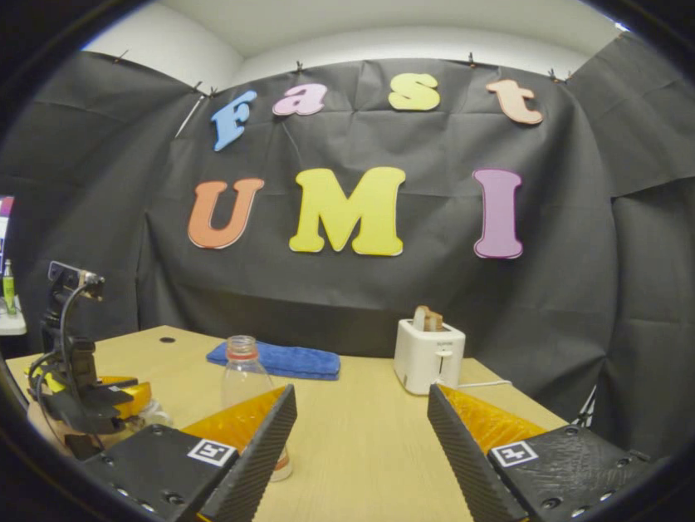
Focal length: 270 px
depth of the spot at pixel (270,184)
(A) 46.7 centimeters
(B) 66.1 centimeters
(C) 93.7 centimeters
(C)

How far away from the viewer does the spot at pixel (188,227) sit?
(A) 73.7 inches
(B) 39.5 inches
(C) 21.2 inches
(B)

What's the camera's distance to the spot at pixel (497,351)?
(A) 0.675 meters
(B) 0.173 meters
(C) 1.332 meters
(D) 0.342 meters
(A)

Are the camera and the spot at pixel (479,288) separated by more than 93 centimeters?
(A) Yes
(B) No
(B)

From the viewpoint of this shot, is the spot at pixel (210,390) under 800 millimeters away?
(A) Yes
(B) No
(A)

